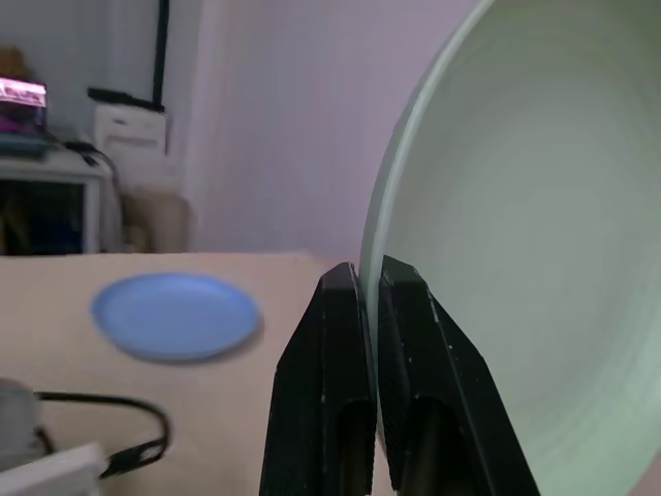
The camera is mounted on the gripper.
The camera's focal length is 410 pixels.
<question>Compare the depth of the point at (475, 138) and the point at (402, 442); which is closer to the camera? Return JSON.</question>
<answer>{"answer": "point at (402, 442)"}</answer>
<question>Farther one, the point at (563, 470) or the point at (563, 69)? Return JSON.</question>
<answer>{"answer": "point at (563, 470)"}</answer>
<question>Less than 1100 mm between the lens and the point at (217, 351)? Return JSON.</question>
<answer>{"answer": true}</answer>
